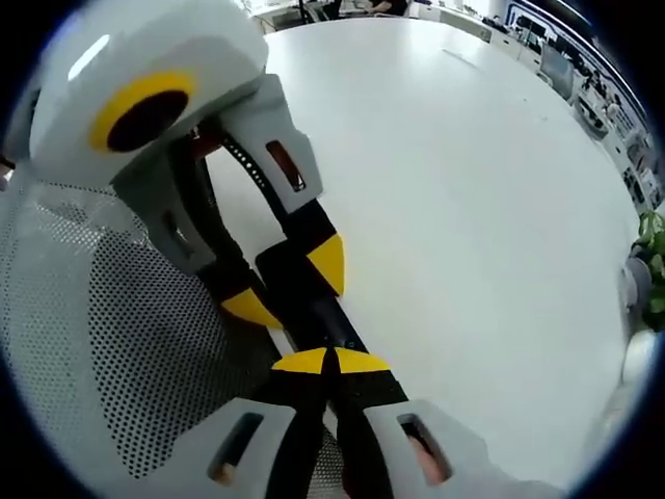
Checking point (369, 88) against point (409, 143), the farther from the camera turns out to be point (369, 88).
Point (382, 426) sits 48 millimeters from the camera.
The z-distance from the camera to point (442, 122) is 206 millimeters.
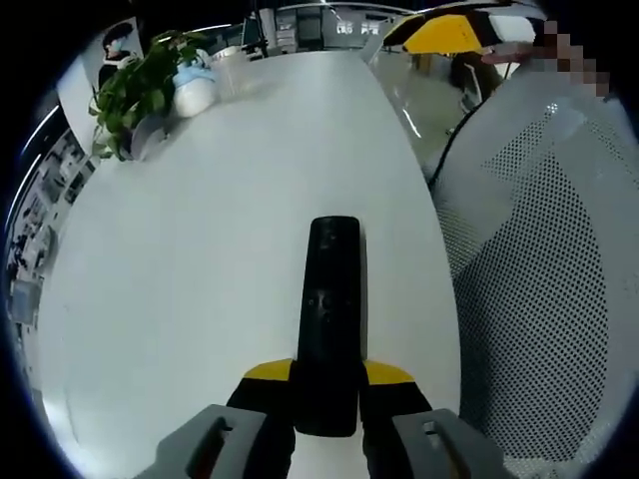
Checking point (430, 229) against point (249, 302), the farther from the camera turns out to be point (430, 229).
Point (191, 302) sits 142 millimeters from the camera.
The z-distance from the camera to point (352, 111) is 276 millimeters.
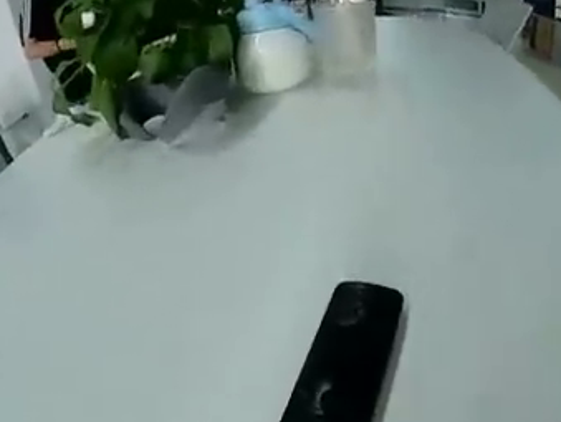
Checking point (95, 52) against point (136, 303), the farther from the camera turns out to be point (95, 52).
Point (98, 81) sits 398 millimeters from the camera.
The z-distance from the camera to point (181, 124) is 370 millimeters.
